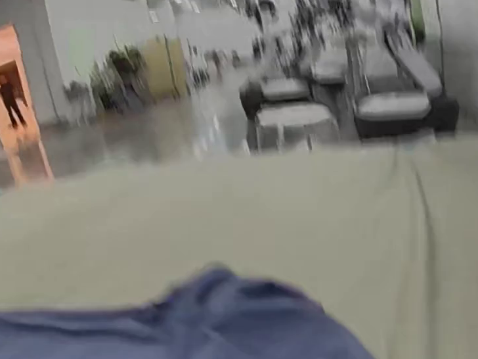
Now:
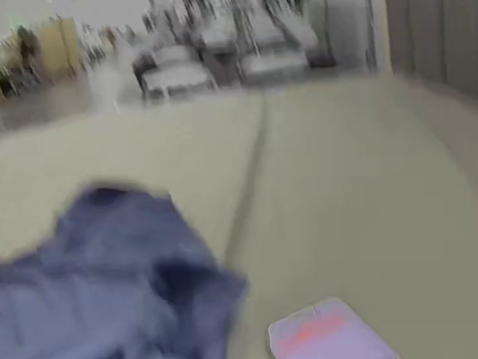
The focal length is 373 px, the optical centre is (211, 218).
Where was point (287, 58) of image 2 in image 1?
[409, 100]
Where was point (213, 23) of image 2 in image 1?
[323, 54]
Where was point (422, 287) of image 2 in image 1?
out of view
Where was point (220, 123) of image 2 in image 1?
[366, 202]
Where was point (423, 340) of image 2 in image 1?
out of view
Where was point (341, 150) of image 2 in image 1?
out of view
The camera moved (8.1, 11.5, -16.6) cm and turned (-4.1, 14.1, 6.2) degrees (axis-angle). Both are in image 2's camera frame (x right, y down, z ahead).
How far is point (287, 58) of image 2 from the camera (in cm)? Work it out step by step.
In image 1: (409, 100)
Lens distortion: too large to triangulate
Depth by eye ≈ 243.5 cm
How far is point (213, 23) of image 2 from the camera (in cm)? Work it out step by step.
In image 1: (323, 54)
Lens distortion: too large to triangulate
Depth by eye ≈ 488.8 cm
